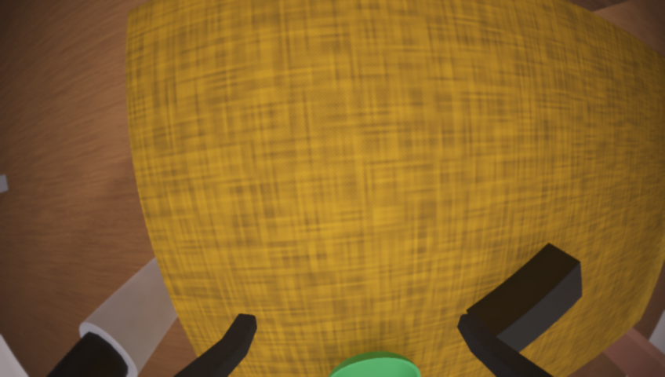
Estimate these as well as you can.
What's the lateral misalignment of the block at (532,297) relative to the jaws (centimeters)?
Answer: Estimate: 14.5 centimeters right.
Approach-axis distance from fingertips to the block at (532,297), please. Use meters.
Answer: 0.037 meters in the pointing direction.
